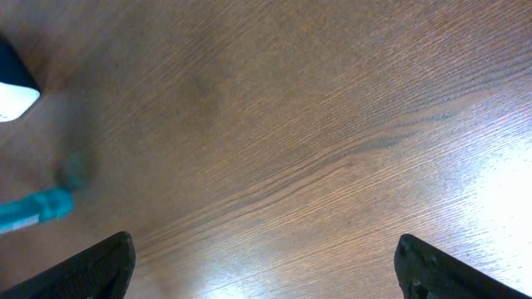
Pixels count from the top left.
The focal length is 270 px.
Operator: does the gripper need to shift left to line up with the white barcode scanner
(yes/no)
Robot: Yes
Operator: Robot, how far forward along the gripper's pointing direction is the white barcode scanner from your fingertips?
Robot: 26.8 centimetres
